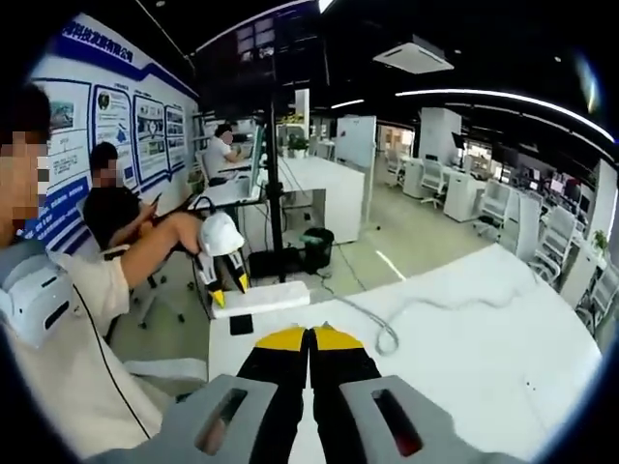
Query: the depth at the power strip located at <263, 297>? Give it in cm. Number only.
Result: 44.3
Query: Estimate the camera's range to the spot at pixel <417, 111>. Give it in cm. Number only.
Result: 447.3
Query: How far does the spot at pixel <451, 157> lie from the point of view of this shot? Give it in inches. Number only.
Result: 169.2
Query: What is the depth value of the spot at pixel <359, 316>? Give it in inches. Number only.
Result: 16.0
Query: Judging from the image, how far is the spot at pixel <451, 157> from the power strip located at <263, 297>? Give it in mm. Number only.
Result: 6013
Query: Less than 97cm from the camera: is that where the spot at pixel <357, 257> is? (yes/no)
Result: No.
